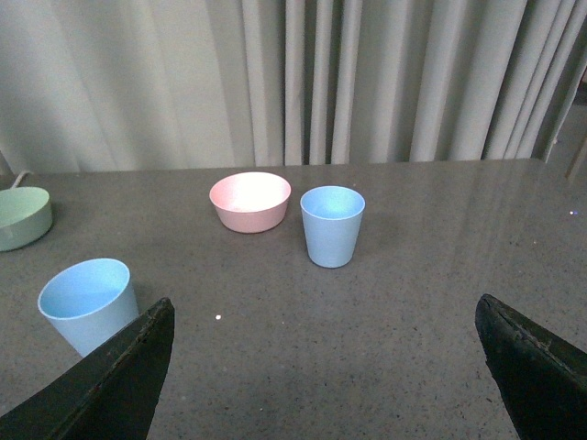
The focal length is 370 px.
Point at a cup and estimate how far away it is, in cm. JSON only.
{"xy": [333, 210], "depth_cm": 46.8}
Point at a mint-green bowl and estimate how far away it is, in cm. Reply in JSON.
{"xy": [25, 206], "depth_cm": 55.9}
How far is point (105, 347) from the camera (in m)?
0.077
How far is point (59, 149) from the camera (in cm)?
69.9
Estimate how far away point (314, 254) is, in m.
0.454
